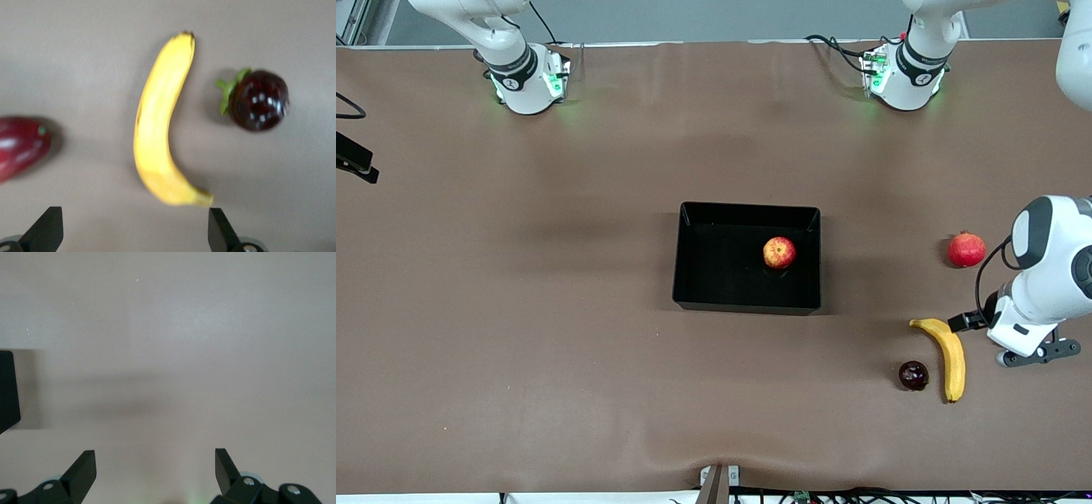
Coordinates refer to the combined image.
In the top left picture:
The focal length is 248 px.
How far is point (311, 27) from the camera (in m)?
0.26
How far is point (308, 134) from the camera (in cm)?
27.6
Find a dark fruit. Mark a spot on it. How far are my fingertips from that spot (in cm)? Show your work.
Where the fingertips would meet: at (135, 221), depth ≈ 16.4 cm
Dark fruit: at (257, 99), depth ≈ 22.8 cm
Forward = object depth − fingertip depth = 22.8 − 16.4 = 6.4 cm
Right of the fingertips ≈ 10.9 cm
Down from the fingertips ≈ -8.8 cm
Distance = √(forward² + right² + down²) = √(6.4² + 10.9² + (-8.8)²) = 15.4 cm
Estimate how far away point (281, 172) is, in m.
0.28
